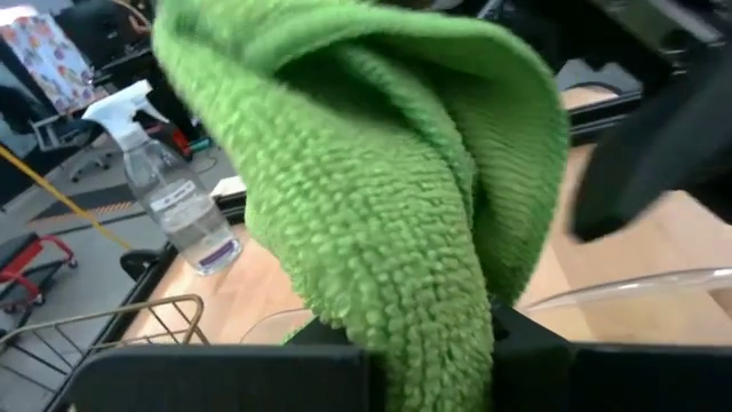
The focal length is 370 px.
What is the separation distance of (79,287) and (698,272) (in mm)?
2921

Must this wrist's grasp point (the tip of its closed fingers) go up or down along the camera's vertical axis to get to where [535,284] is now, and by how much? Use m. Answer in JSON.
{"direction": "down", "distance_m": 0.053}

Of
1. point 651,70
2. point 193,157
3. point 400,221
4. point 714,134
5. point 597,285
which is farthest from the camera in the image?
point 193,157

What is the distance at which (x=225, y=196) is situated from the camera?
661 millimetres

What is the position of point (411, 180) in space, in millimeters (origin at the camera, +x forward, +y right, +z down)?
(66, 8, -5)

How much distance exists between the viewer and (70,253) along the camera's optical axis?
254.7 centimetres

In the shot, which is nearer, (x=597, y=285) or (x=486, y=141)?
(x=486, y=141)

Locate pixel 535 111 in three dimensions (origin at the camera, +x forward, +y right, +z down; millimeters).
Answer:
(92, 42, -24)

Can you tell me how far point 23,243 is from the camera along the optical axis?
7.569 ft

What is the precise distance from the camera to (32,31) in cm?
391.1

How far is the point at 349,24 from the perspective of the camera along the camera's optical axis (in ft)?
0.225

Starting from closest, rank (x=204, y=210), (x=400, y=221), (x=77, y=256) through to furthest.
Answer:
(x=400, y=221), (x=204, y=210), (x=77, y=256)

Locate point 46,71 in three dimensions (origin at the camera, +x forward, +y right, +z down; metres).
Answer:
(4.041, -3.553, -1.519)

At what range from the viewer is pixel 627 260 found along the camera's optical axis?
0.342 meters

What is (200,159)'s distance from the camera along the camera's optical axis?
347.5 centimetres

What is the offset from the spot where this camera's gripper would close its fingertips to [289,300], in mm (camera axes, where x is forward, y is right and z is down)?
(333, -104, 90)

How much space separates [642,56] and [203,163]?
363.8 centimetres

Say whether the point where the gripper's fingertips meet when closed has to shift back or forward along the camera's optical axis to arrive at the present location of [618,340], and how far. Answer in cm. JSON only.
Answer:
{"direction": "forward", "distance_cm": 18.4}

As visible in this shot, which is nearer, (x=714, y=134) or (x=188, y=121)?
(x=714, y=134)

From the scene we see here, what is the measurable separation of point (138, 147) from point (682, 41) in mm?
505

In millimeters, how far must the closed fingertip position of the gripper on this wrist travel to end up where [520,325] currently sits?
48

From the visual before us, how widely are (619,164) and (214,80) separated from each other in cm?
10.0

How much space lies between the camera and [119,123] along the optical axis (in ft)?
1.420

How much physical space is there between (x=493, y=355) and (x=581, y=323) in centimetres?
31.2

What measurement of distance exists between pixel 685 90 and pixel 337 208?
4.20 inches

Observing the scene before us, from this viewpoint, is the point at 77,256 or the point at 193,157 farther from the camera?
the point at 193,157

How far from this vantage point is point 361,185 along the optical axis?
0.208ft
